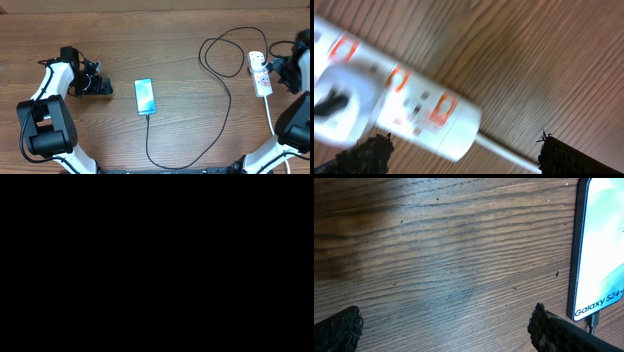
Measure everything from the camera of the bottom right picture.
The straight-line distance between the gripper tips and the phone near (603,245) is 0.166 meters.
